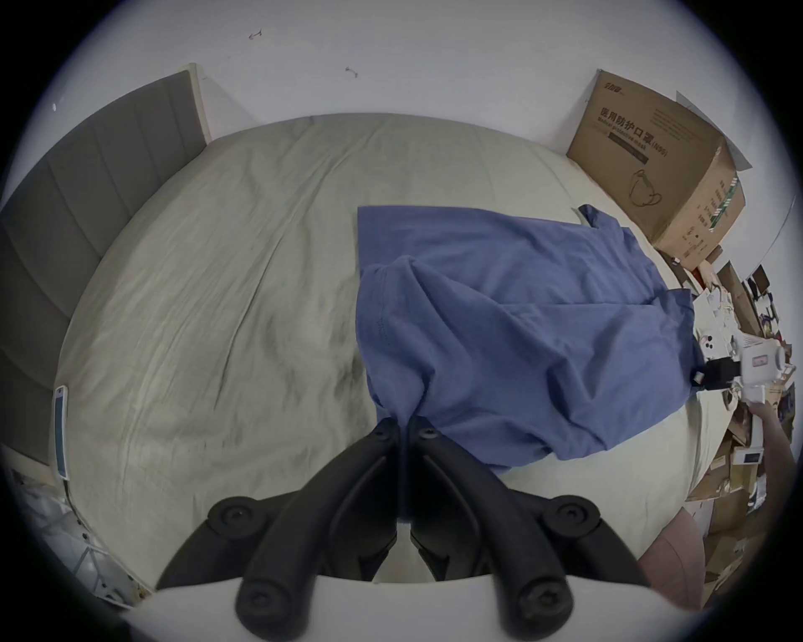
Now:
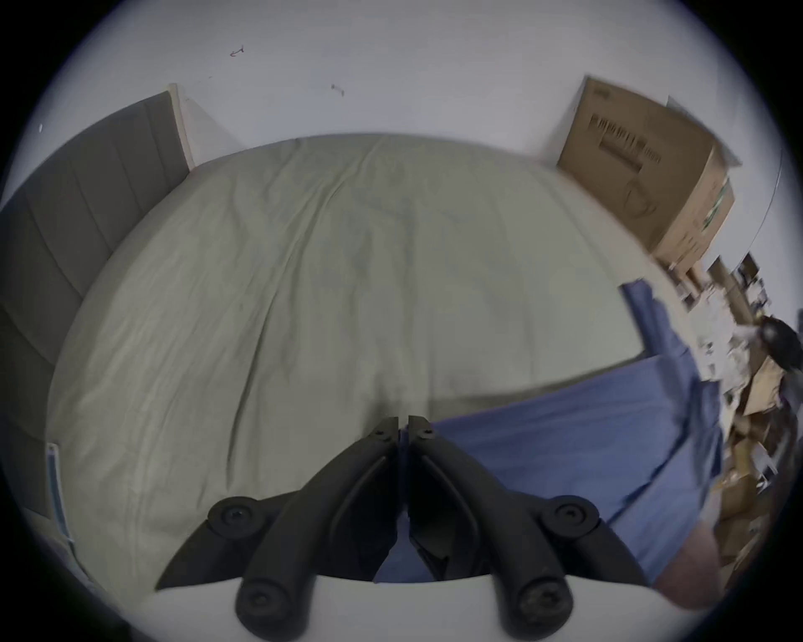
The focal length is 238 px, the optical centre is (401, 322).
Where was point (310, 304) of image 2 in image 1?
[309, 248]
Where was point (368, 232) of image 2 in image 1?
[367, 195]
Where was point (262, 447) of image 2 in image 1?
[253, 358]
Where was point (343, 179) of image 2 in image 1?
[350, 152]
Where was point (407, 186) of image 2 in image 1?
[408, 160]
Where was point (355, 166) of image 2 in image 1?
[363, 141]
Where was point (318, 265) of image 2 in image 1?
[320, 218]
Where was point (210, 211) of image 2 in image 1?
[227, 178]
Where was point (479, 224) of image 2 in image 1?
[471, 194]
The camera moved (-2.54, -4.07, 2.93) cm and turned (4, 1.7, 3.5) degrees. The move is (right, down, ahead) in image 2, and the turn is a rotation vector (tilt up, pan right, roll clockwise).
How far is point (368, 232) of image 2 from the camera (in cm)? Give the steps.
In image 1: (367, 195)
Lens distortion: too large to triangulate
Depth by eye ≈ 27.8 cm
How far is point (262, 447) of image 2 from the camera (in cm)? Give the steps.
In image 1: (253, 358)
Lens distortion: too large to triangulate
Depth by eye ≈ 13.5 cm
